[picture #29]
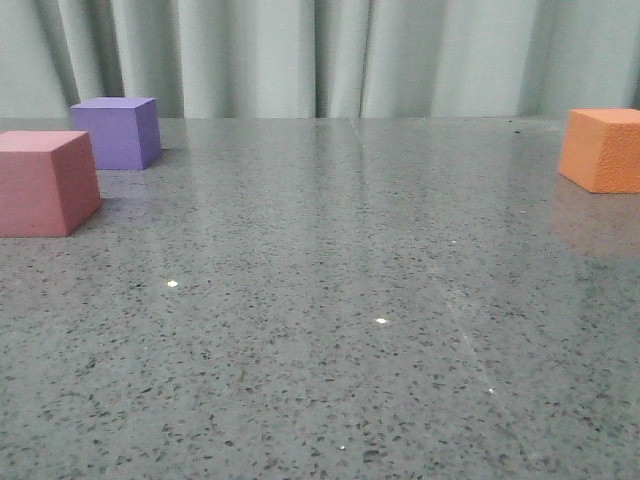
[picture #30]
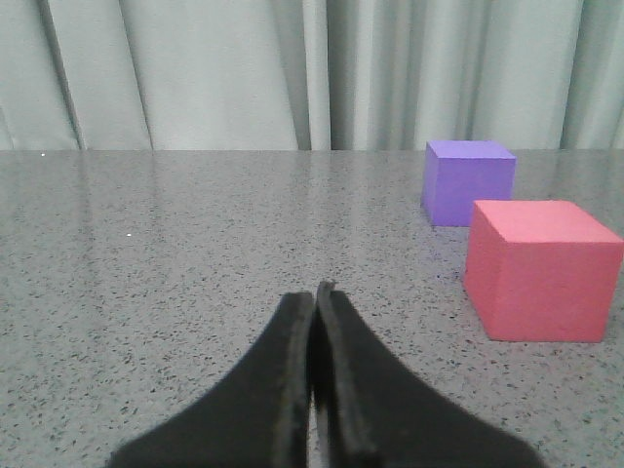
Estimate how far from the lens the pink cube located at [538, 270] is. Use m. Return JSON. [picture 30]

{"answer_m": 0.240}

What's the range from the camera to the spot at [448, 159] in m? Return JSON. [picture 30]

{"answer_m": 0.380}

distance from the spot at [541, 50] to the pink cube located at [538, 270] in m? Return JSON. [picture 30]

{"answer_m": 0.462}

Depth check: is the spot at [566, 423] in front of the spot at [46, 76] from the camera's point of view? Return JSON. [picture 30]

{"answer": true}

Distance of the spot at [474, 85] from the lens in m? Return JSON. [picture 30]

{"answer_m": 0.659}

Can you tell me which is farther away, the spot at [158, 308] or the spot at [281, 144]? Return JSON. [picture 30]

{"answer": "spot at [281, 144]"}

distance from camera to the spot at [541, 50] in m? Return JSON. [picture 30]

{"answer_m": 0.601}

